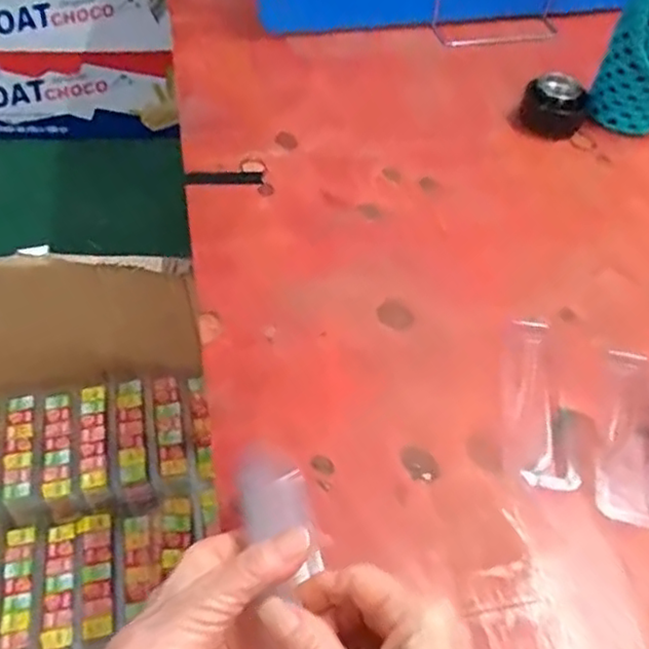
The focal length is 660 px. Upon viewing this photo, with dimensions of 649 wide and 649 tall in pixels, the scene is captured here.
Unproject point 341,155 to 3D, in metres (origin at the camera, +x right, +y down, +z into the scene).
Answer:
(0.016, -0.161, 0.629)

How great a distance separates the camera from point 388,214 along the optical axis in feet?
1.917

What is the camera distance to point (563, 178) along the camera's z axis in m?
0.641

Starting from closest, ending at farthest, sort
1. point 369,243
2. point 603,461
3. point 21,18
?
1. point 603,461
2. point 369,243
3. point 21,18

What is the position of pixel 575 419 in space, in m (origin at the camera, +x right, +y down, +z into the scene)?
(0.169, 0.064, 0.445)

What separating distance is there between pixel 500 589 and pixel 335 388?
165mm

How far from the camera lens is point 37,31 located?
1722 millimetres

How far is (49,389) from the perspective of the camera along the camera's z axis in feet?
2.531

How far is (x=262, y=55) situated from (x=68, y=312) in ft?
1.139

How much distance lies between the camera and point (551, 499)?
0.411m

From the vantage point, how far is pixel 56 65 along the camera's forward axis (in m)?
1.623

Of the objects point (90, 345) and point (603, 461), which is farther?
point (90, 345)

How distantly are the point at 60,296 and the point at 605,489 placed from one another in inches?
20.65

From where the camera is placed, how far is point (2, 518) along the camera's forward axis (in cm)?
67.1

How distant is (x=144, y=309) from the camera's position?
68.3 centimetres

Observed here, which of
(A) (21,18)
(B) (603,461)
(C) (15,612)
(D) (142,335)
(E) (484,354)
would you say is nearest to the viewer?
(B) (603,461)

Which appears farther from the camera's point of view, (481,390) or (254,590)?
(481,390)

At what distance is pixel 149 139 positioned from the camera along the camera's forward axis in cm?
208.2

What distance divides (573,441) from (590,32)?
0.603m

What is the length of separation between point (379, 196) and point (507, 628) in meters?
0.371

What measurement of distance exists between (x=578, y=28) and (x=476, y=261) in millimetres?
454

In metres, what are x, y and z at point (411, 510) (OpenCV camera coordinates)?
(0.053, 0.114, 0.403)

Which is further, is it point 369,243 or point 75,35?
point 75,35
